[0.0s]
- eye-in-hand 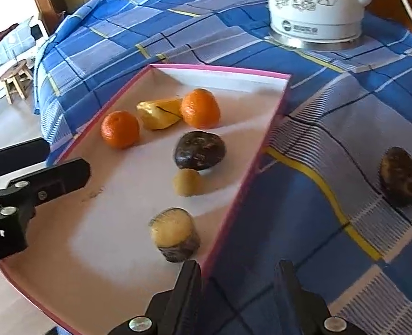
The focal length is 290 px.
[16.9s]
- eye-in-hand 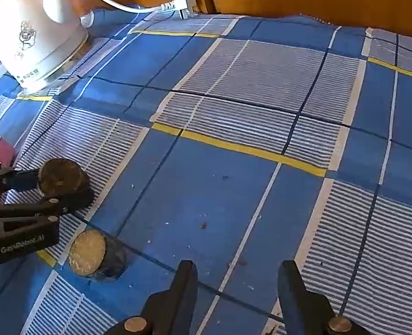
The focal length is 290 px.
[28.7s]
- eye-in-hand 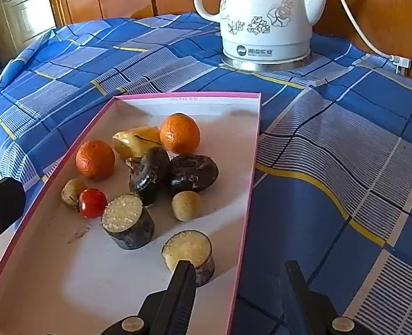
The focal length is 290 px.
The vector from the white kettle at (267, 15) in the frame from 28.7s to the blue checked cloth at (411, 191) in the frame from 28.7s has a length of 300 millimeters.
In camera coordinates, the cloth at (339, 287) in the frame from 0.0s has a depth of 174 millimeters.
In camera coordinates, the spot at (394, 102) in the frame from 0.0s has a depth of 279 millimeters.
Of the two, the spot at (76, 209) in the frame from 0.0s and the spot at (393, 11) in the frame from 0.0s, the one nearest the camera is the spot at (76, 209) in the frame from 0.0s.
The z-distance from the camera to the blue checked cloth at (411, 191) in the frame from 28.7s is 231 millimeters.
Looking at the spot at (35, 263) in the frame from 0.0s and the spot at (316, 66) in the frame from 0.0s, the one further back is the spot at (316, 66) in the frame from 0.0s.
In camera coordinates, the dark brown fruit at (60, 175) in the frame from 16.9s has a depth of 239 millimeters.
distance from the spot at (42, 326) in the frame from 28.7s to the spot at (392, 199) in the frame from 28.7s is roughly 314 millimeters
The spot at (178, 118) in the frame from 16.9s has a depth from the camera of 275 millimeters.
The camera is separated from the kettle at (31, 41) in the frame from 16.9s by 352 millimeters.
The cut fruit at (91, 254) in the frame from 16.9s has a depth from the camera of 187 millimeters.
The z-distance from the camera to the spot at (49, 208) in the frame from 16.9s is 192 millimeters.
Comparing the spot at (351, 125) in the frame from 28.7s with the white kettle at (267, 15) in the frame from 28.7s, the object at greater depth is the white kettle at (267, 15) in the frame from 28.7s.
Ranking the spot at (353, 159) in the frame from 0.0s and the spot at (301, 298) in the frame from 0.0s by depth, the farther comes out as the spot at (353, 159) in the frame from 0.0s.
